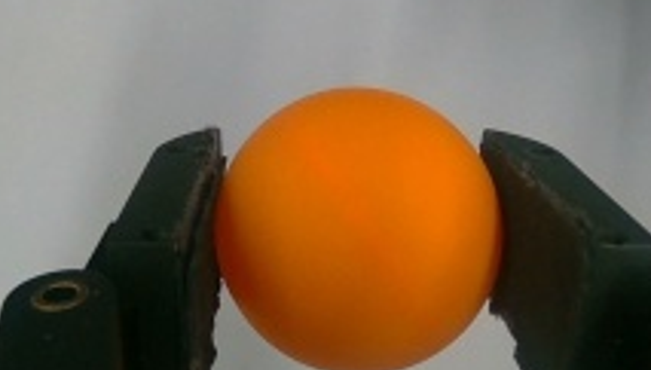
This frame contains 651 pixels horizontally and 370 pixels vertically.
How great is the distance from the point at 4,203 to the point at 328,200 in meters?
0.28

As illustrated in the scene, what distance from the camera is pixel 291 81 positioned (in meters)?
0.30

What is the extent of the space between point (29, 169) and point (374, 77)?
169mm

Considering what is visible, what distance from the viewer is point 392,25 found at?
0.988ft

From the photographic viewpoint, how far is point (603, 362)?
0.223 ft

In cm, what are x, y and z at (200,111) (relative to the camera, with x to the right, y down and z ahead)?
(-5.9, -3.4, 30.4)

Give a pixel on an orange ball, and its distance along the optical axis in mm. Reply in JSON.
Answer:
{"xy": [356, 230], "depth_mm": 72}

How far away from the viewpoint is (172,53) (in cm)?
31.4

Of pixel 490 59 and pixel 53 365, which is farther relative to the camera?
pixel 490 59

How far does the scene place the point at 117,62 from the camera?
0.32 m

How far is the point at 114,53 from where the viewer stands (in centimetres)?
31.9

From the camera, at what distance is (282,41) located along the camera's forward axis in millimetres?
307

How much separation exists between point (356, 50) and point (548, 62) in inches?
3.28

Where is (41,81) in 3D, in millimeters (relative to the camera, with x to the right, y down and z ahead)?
(-142, -52, 321)

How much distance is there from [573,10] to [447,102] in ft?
0.23

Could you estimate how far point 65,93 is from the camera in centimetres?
31.7
